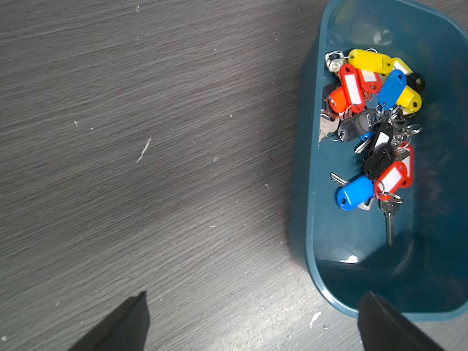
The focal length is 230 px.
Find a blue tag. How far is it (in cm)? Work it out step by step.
Pixel: (393, 87)
Opposite edges: (382, 107), (402, 71)
Span in pixels = sqrt((402 - 382)**2 + (107 - 71)**2) = 41 px
Actual span ~ 4.2 cm
Depth = focal length * actual span / span in pixels = 230 * 4.2 / 41 = 23.6 cm
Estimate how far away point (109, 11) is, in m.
0.207
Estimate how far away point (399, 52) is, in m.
0.243
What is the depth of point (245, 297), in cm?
20.7
